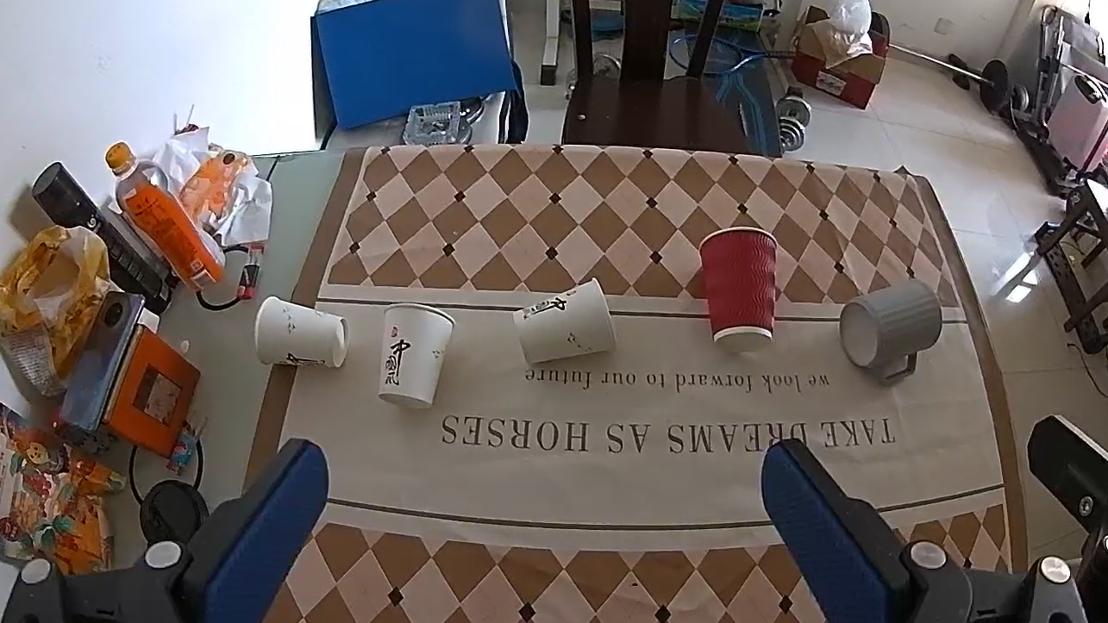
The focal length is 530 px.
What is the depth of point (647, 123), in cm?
123.1
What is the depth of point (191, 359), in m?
0.545
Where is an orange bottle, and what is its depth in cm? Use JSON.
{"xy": [141, 191], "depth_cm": 44.8}
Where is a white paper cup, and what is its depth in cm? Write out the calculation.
Location: (415, 331)
Endpoints: (395, 403), (423, 305)
Span in pixels = sqrt((423 - 395)^2 + (403 - 305)^2) = 102 px
True span ≈ 9.7 cm
Distance from the camera = focal length * true span / span in pixels = 530 * 9.7 / 102 = 50.4 cm
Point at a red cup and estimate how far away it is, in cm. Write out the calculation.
Location: (735, 261)
Endpoints: (738, 227), (738, 351)
Span in pixels = 351 - 227 = 124 px
True span ≈ 12.7 cm
Distance from the camera = focal length * true span / span in pixels = 530 * 12.7 / 124 = 54.3 cm
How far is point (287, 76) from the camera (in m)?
0.961
